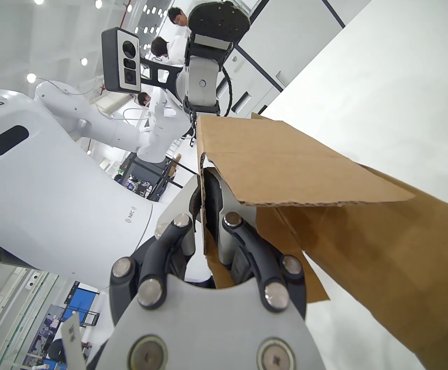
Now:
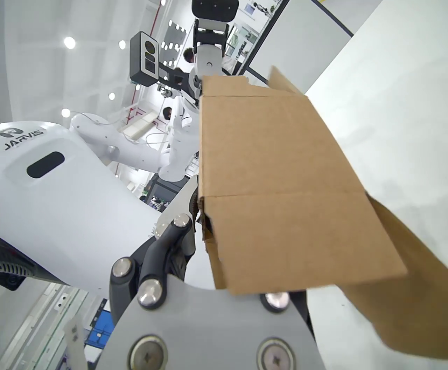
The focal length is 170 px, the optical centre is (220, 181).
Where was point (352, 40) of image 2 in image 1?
[343, 32]
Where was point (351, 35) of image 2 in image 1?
[343, 26]
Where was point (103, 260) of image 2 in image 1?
[76, 245]
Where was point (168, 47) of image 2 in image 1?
[150, 11]
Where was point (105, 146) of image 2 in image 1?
[76, 120]
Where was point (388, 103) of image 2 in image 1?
[372, 101]
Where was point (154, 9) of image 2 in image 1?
out of view
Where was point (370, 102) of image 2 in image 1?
[355, 98]
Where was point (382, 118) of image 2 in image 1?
[364, 115]
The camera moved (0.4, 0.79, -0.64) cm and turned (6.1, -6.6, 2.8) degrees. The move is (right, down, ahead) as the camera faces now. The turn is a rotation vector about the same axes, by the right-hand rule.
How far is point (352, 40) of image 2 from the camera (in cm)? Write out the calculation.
Same point in image 1: (343, 32)
Lens distortion: too large to triangulate
Depth ≈ 46.2 cm
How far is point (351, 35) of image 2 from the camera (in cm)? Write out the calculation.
Same point in image 1: (343, 26)
Lens distortion: too large to triangulate
Depth ≈ 69.4 cm
